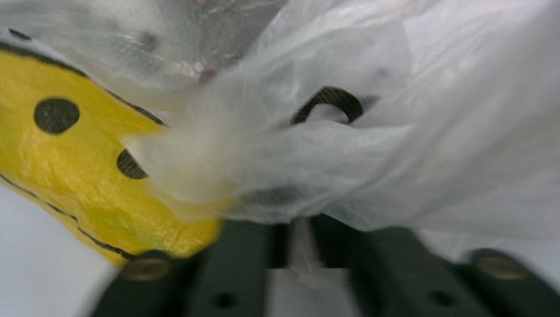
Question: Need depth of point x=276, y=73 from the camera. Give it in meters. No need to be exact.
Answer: Somewhere near 0.09 m.

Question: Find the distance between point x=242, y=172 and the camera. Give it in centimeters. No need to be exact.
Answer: Estimated at 8 cm.

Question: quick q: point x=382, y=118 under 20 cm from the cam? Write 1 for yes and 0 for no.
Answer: 1

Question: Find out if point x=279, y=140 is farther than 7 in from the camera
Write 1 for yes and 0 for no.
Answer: 0

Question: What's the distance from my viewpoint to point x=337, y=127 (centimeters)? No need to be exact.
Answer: It's about 9 cm away.

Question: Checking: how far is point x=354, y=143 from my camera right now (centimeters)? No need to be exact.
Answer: Maybe 8 cm.

